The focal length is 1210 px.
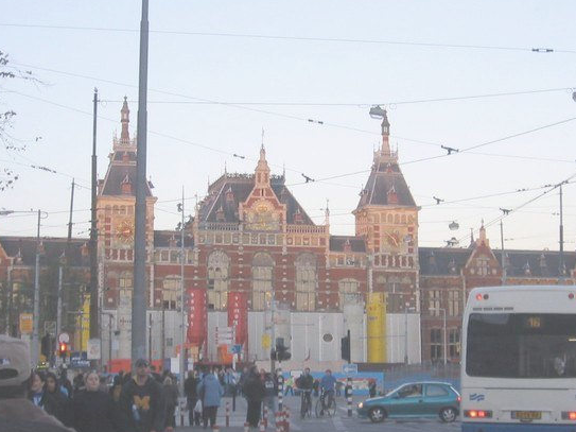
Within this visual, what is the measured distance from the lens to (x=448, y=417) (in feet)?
128

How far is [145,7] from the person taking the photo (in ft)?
70.6

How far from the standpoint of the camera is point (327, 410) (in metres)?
47.6

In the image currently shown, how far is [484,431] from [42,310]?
188 feet

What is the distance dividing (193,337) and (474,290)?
50595 millimetres

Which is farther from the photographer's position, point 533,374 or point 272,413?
point 272,413

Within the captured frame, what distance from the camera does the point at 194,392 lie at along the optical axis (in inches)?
1431

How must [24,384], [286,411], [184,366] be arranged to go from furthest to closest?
[184,366], [286,411], [24,384]

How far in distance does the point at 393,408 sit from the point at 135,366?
25.6m

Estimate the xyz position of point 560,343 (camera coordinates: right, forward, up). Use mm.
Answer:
(4667, 20574, -2178)

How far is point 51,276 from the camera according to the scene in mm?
70147

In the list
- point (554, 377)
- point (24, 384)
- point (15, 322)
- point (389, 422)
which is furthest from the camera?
point (15, 322)

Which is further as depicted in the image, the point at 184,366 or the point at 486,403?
the point at 184,366

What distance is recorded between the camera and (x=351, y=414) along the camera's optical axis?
45.5 m

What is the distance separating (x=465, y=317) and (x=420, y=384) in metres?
19.8

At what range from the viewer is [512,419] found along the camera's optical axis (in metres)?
20.4

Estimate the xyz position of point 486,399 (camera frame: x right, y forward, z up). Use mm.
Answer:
(3406, 20632, -3150)

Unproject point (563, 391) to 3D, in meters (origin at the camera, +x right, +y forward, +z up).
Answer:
(4.66, 20.27, -2.95)

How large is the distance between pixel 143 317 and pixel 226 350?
59227mm

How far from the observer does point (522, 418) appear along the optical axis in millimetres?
20331

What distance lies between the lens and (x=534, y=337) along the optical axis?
20.7 metres

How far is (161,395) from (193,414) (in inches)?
912
